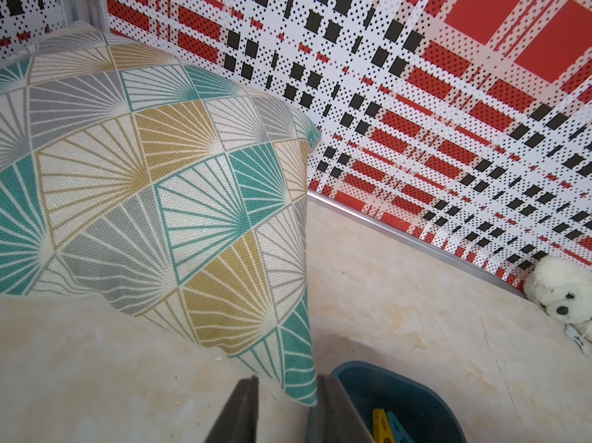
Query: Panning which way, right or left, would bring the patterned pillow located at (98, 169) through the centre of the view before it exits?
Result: left
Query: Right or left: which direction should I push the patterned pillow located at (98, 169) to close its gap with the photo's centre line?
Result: right
